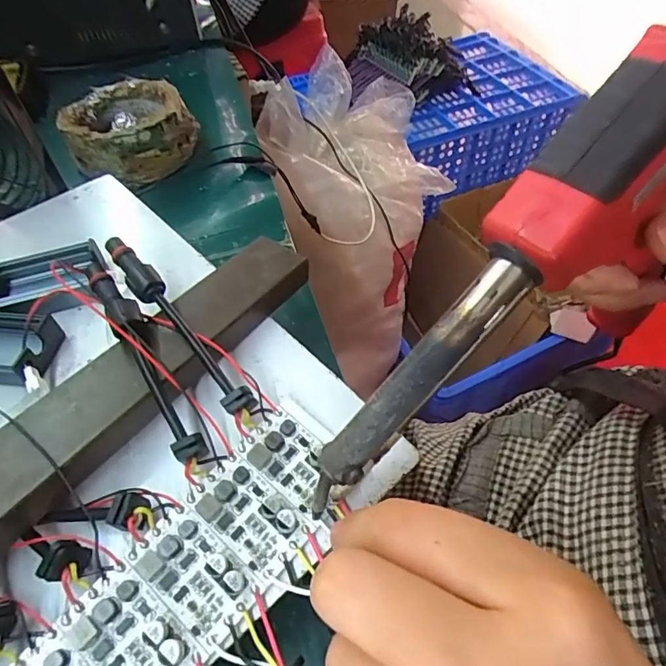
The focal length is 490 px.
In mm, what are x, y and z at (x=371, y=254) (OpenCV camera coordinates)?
(53, -110, 679)

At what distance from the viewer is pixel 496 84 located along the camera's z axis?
1.110 meters

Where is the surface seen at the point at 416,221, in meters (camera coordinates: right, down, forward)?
(0.132, -0.177, 0.774)

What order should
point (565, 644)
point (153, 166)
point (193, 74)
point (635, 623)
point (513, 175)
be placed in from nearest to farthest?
point (565, 644) → point (635, 623) → point (153, 166) → point (193, 74) → point (513, 175)

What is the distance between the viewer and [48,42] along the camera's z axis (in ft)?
1.425

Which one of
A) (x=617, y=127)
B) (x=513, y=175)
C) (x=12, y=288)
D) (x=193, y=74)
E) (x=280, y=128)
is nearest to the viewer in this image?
(x=617, y=127)

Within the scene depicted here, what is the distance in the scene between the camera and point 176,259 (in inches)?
9.93

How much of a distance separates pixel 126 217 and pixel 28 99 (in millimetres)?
229

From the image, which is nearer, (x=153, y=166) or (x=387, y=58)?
(x=153, y=166)

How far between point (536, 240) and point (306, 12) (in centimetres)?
129.0

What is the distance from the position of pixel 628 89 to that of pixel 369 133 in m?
0.643

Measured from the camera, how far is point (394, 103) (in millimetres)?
725

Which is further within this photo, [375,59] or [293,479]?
[375,59]

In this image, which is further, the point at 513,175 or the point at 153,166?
the point at 513,175

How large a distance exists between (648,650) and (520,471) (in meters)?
0.124

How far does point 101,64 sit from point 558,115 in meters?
0.959

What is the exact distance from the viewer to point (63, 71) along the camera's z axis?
0.439m

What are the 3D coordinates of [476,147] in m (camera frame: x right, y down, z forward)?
(0.300, -0.388, 1.023)

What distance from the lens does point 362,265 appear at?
683 mm

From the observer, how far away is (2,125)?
256 mm

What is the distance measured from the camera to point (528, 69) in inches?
45.42

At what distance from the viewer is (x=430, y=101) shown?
1028mm

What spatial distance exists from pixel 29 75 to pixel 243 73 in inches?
9.29
